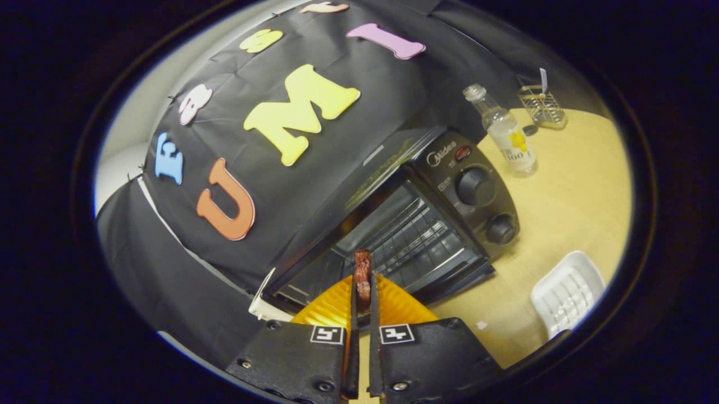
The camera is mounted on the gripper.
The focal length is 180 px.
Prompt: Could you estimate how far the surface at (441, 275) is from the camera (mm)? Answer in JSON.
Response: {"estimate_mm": 209}

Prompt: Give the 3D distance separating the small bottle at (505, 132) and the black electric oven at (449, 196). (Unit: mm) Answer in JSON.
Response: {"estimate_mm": 193}

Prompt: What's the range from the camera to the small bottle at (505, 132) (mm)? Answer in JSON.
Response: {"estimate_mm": 190}

